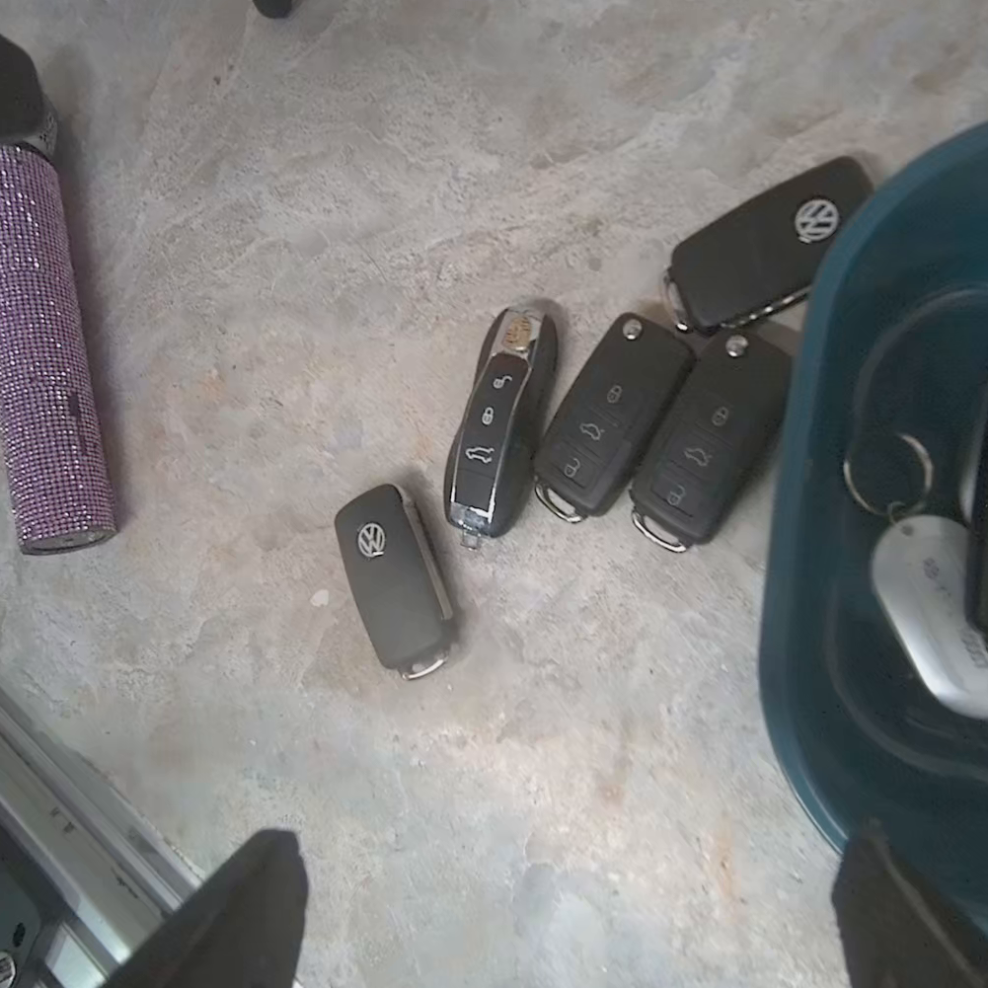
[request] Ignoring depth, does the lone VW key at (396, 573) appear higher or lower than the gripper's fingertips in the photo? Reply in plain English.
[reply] The lone VW key at (396, 573) is higher in the photo.
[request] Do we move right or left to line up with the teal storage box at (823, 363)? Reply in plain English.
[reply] The teal storage box at (823, 363) lies to the gripper's right.
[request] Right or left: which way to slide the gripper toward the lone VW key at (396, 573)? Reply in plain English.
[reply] With the gripper as reference, the lone VW key at (396, 573) sits to the left.
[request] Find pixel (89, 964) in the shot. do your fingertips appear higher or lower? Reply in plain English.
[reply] The fingertips are higher in the shot.
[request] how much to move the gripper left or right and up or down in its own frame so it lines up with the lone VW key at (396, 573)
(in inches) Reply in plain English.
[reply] Aligning the claw with the lone VW key at (396, 573) in the gripper frame takes 2.6 in left and 2.3 in down.
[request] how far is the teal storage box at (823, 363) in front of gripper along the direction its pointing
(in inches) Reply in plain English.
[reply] Measured along the approach axis, the fingertips are short of the teal storage box at (823, 363) by 3.6 in.
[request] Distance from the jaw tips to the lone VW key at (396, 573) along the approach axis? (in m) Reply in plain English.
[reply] The remaining forward travel before the fingers are even with the lone VW key at (396, 573) is 0.147 m.
